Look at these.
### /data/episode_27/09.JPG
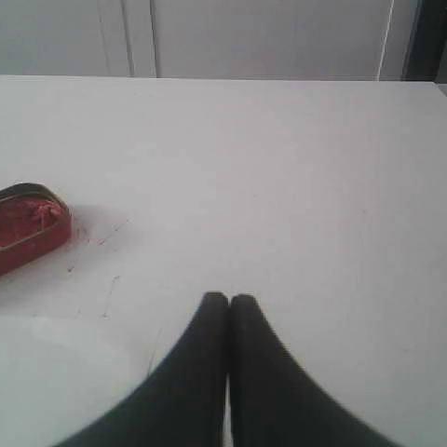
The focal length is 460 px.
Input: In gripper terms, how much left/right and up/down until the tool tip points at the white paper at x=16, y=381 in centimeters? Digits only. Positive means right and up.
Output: -12.9, -12.5
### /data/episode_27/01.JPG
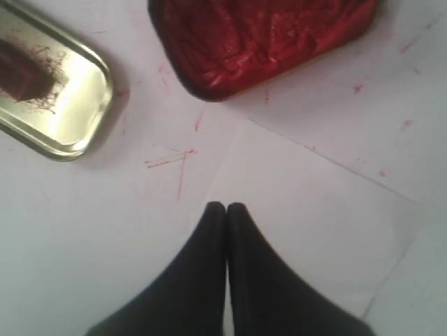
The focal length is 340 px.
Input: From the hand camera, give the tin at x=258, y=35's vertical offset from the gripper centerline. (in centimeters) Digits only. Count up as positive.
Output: 6.8
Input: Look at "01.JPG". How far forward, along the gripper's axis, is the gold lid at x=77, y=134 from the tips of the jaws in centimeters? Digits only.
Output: 14.0
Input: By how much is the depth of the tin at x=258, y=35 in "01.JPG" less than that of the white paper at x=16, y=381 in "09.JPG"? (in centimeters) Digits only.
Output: 6.1
